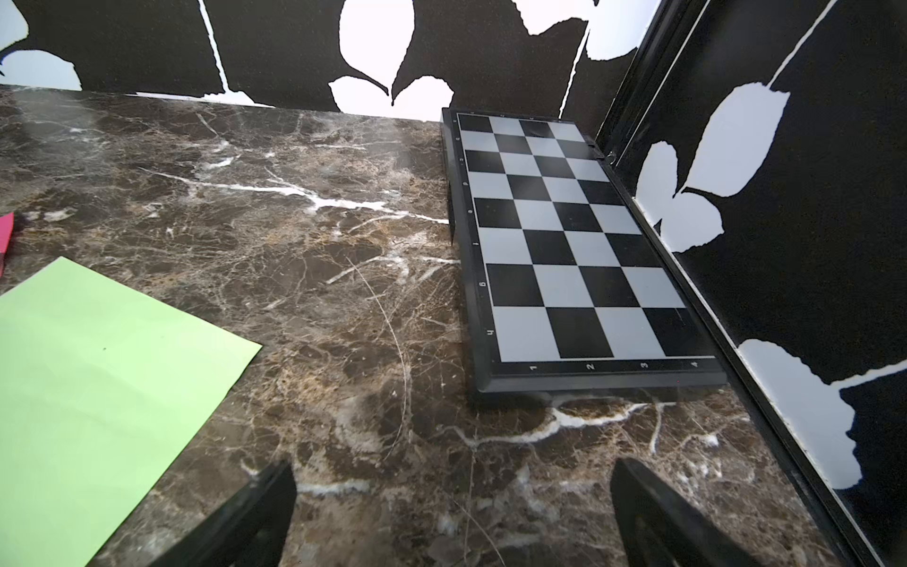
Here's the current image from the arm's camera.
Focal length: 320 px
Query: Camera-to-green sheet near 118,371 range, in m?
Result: Close to 0.165 meters.
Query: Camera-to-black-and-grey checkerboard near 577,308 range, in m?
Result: Close to 0.197 meters.
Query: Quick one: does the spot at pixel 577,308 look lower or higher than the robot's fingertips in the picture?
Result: The spot at pixel 577,308 is higher in the picture.
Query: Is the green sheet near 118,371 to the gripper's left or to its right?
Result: left
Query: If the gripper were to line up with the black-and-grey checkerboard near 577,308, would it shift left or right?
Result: Looks like right.
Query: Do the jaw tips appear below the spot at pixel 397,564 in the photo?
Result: No.
